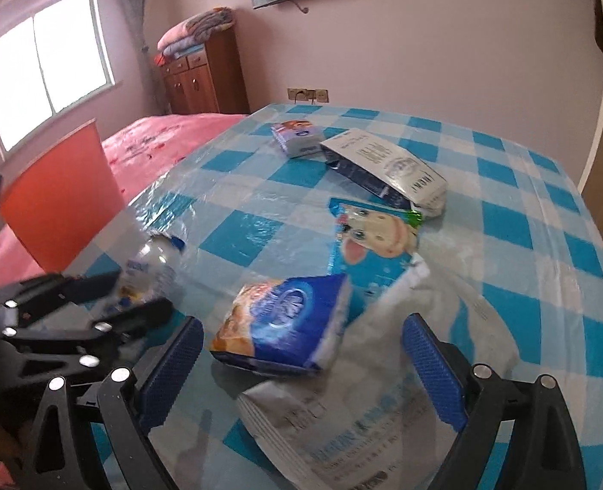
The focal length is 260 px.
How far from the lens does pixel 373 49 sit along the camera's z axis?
3.693 ft

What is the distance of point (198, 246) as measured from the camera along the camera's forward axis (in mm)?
222

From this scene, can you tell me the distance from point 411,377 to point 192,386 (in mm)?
127

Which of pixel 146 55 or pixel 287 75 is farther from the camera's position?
pixel 146 55

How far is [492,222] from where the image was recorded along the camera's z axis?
0.205 m

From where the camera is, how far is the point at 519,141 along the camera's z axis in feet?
3.036

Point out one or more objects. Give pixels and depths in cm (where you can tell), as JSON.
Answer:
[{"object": "bottle", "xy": [149, 271], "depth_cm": 14.9}, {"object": "cartoon snack bag", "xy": [372, 241], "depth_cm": 16.6}, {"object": "orange bin", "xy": [59, 207]}, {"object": "small tissue pack", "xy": [297, 136], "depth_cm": 30.4}, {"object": "white feather-print bag", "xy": [372, 413], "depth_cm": 9.8}]

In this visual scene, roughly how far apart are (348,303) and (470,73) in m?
1.408

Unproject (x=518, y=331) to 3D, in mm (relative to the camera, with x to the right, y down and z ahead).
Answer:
(151, 60, 130)

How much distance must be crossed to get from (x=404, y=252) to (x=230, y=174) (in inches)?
8.96

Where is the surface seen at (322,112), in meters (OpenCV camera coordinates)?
(0.038, -0.244, 0.441)

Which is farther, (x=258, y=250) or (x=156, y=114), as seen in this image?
(x=156, y=114)

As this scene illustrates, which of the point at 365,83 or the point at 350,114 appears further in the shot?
the point at 365,83

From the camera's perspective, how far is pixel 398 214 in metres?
0.186

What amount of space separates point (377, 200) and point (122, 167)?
892 millimetres

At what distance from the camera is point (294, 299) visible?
130 millimetres

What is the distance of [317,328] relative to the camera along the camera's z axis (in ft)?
0.374

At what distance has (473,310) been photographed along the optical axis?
0.118 metres
